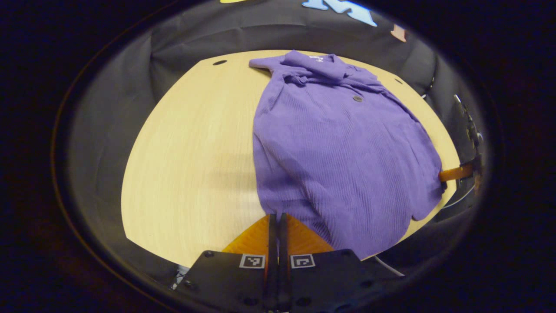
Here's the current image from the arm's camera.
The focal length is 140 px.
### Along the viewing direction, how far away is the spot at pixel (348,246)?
111 millimetres

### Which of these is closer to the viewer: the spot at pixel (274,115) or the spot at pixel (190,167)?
The spot at pixel (190,167)

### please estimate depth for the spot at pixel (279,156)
161 millimetres

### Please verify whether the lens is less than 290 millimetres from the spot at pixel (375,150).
Yes

